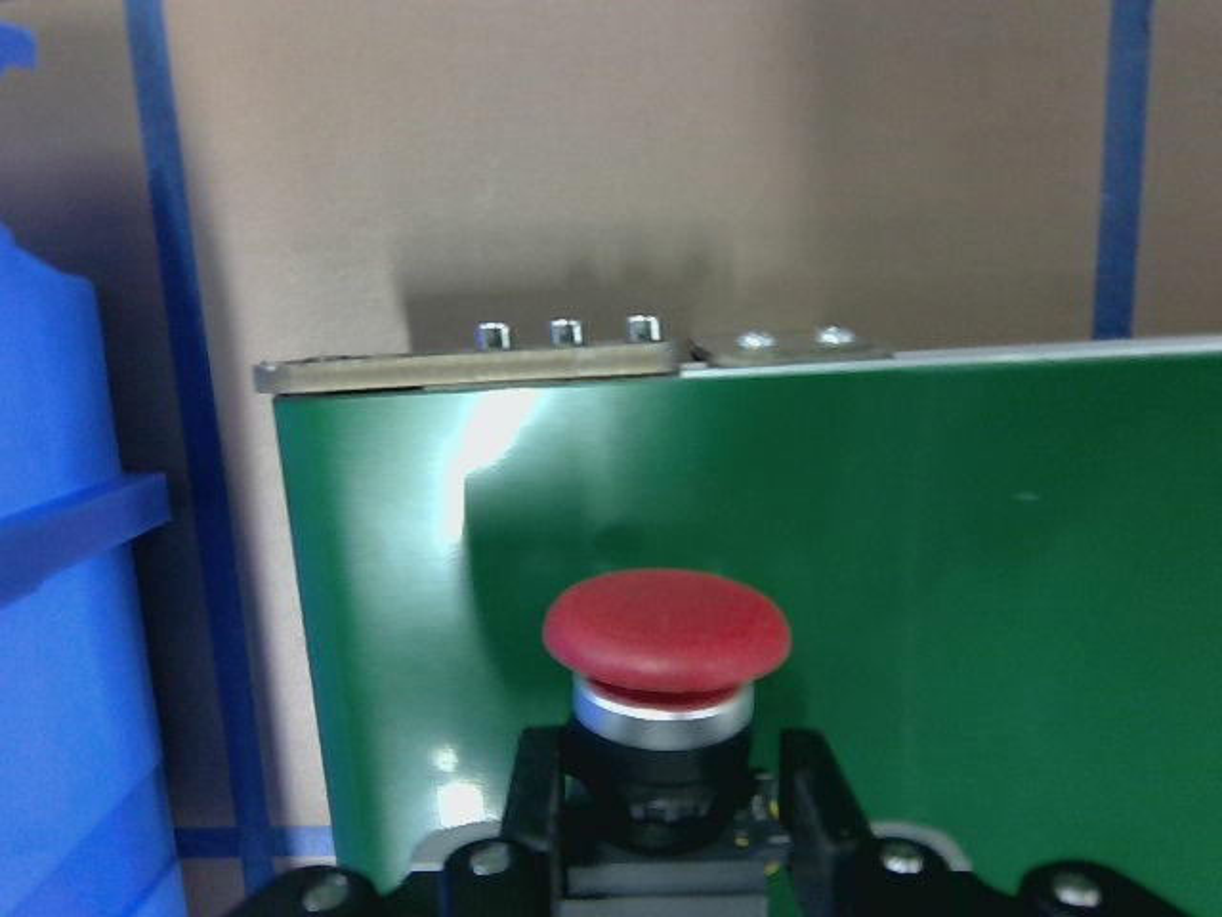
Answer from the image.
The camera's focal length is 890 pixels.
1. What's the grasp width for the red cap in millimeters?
39mm
